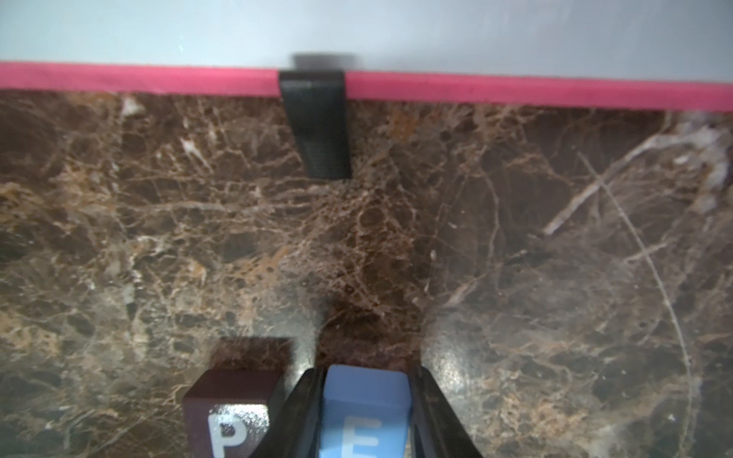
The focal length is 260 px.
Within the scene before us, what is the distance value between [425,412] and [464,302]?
3.7 centimetres

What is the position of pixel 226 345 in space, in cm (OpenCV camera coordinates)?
(-5.3, 4.0, 9.9)

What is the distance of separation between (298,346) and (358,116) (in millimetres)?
80

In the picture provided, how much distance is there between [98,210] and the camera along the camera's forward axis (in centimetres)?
9.0

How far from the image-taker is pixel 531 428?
3.99 inches

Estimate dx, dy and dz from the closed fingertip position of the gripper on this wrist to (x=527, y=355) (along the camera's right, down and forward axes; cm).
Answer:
(6.0, -0.9, 0.0)

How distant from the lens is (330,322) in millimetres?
95

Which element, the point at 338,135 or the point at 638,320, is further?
the point at 638,320

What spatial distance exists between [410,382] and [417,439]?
0.015m

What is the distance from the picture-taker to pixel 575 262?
0.289 feet

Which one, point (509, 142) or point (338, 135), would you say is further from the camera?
point (509, 142)

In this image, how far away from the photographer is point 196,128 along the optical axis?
0.083 meters

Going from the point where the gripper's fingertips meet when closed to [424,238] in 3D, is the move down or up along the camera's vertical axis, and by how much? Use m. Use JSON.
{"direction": "up", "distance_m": 0.049}

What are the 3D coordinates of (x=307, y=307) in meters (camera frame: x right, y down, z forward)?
(-0.021, 0.025, 0.095)

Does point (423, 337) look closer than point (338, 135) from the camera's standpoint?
No

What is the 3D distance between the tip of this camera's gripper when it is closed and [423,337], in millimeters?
26

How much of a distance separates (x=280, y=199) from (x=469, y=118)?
6.5 cm

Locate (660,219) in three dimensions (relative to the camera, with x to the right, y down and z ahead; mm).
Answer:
(98, -5, 84)

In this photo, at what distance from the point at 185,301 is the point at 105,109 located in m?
0.065

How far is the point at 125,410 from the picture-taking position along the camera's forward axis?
4.18 inches

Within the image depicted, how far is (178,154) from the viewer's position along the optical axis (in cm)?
8.5

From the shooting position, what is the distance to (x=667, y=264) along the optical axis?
3.44 inches

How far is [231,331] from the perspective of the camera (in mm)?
97

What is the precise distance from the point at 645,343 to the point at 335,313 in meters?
0.113

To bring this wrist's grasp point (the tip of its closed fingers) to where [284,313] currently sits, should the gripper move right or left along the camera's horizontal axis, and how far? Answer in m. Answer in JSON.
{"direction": "left", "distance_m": 0.030}
